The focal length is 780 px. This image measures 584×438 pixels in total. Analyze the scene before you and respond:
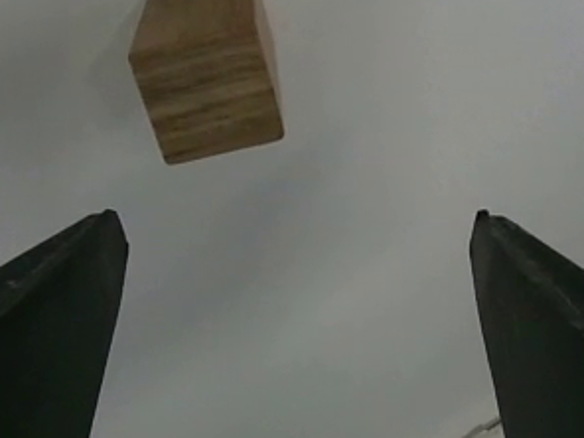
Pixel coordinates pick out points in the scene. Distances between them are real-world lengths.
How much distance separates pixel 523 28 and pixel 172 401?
0.617ft

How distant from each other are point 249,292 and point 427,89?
0.096 m

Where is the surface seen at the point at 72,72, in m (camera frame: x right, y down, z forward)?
(-0.066, -0.044, 0.231)

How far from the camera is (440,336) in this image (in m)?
0.298

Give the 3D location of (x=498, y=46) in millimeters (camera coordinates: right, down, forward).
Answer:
(65, -54, 235)

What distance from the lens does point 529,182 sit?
263mm

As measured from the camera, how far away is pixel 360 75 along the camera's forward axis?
238mm

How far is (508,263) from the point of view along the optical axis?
11.5 centimetres

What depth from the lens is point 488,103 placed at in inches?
9.67

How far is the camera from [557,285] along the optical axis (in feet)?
0.332

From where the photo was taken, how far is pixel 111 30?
0.225m

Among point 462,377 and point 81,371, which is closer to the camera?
point 81,371

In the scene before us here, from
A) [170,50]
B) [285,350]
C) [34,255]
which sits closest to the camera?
[34,255]

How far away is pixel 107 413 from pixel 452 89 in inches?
7.03

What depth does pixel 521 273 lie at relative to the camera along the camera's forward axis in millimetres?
108

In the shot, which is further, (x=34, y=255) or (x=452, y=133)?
(x=452, y=133)

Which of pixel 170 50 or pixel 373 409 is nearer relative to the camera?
pixel 170 50

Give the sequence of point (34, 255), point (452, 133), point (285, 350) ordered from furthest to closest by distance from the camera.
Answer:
point (285, 350)
point (452, 133)
point (34, 255)

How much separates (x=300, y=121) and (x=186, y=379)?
0.115 m

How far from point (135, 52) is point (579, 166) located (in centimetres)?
16.2

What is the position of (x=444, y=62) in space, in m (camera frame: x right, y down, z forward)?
(0.048, -0.049, 0.237)

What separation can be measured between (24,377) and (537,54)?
7.39 inches

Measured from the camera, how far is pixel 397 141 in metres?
0.251
